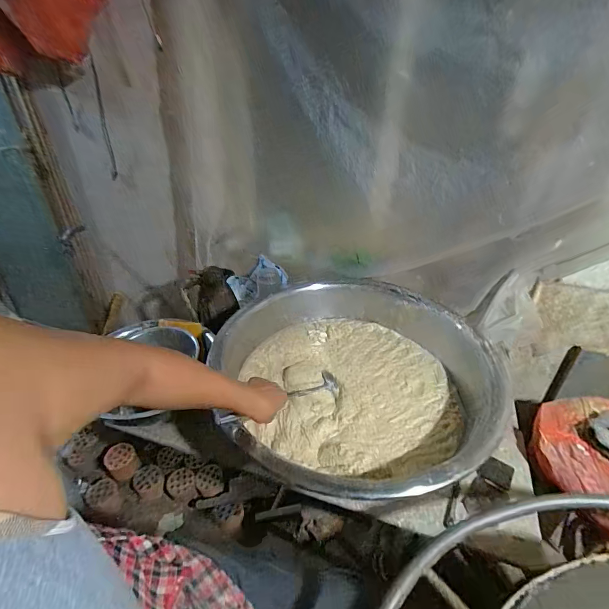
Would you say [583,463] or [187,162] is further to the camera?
[187,162]

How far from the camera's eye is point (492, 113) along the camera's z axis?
77.7 cm

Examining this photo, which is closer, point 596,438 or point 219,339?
point 596,438

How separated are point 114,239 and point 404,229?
41.47 inches

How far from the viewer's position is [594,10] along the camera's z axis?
0.604 metres

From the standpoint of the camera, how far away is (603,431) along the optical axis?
0.681 meters

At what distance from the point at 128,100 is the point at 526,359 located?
1352 mm

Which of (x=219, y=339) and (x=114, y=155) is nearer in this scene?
(x=219, y=339)

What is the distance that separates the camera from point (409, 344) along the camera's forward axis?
0.942 metres

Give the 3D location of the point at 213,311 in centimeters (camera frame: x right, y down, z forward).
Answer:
(-26.5, 1.9, 104.2)

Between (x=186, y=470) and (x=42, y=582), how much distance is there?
1.217 m

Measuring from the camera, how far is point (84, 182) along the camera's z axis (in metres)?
1.241

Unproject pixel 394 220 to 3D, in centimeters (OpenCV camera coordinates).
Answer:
(26.4, -24.7, 104.8)

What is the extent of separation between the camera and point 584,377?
3.062 feet

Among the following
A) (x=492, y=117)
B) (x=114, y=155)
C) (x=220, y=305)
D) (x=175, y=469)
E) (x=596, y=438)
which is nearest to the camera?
(x=596, y=438)

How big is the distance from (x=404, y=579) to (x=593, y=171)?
92.2 centimetres

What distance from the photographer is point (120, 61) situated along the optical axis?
97.5 cm

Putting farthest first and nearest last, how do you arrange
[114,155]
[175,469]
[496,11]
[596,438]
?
[175,469]
[114,155]
[596,438]
[496,11]

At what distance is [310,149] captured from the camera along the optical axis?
2.932 ft

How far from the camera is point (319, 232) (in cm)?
113.4

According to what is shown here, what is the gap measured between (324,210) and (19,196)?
1.107m

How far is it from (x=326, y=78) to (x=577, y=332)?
865mm

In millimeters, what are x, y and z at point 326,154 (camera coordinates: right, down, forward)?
(55, -376, 899)
